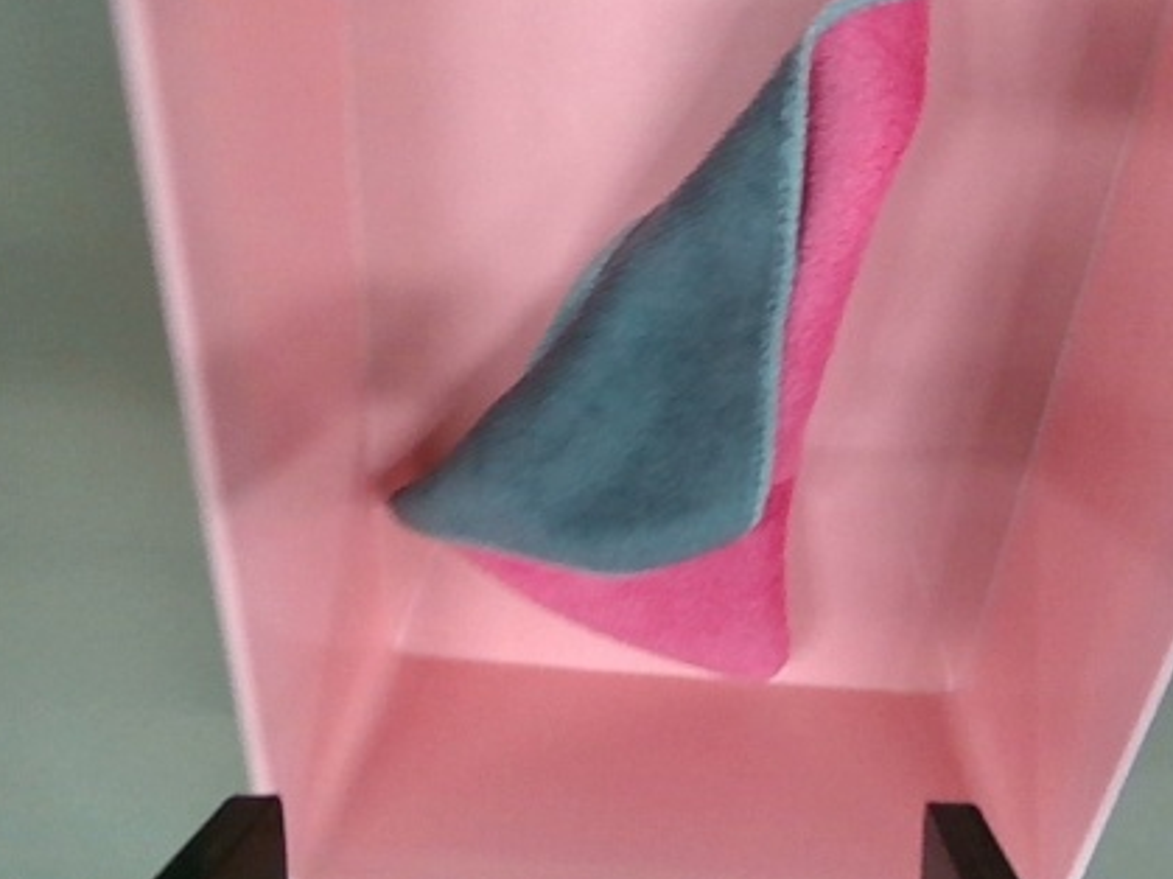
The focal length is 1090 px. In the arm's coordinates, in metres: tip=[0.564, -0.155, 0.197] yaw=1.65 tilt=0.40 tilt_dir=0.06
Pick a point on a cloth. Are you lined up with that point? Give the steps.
Cloth: at (681, 415)
Spot straight below the gripper: (647, 349)
Offset right in the picture ≈ 0.010 m
Offset up in the picture ≈ -0.019 m
Picture right, in the arm's axes = (cos(yaw), sin(yaw)) = (cos(1.65), sin(1.65)) = (-0.079, 0.997)
Picture up, in the arm's axes = (-sin(yaw), cos(yaw)) = (-0.997, -0.079)
Move = offset right · picture right + offset up · picture up = 0.010 · (-0.079, 0.997) + (-0.019) · (-0.997, -0.079) = (0.018, 0.011) m
New position = tip + move = (0.564, -0.155) + (0.018, 0.011) = (0.582, -0.144) m
Distance to move = √(0.018² + 0.011²) = 0.021 m
Lined up (within 0.02 m)? 0.021 ≥ 0.02, so no
